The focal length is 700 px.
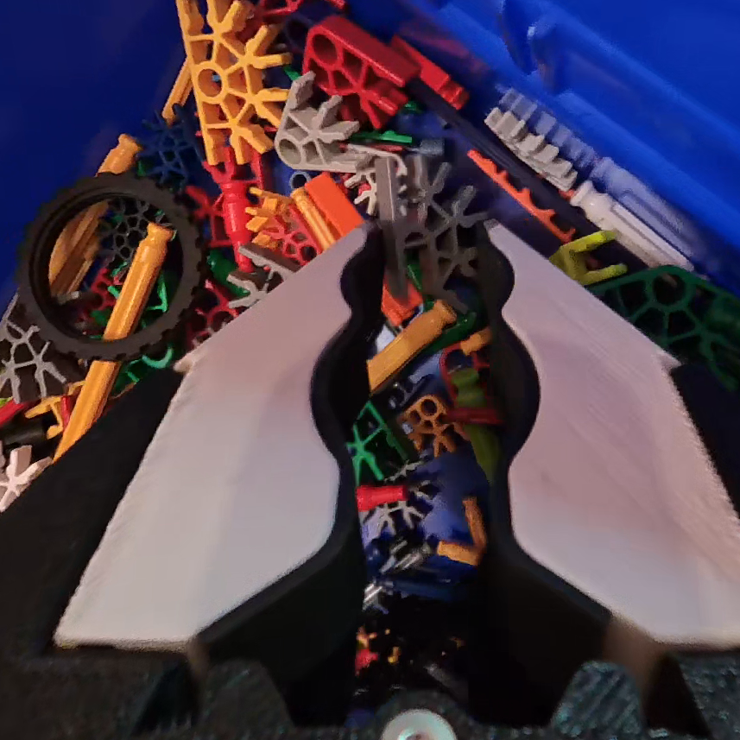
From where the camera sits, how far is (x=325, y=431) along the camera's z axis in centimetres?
8.7

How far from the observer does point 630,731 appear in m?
0.054

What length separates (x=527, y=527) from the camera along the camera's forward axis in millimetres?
73

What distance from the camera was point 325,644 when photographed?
0.258 ft

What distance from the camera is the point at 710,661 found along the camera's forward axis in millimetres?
61

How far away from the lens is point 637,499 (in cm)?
7.5
